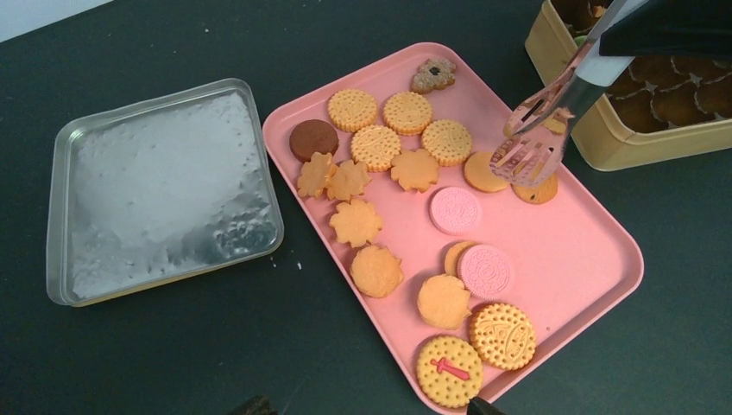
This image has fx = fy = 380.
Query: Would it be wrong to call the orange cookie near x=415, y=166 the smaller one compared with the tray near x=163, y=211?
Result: no
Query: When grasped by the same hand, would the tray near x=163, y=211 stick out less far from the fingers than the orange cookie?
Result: no
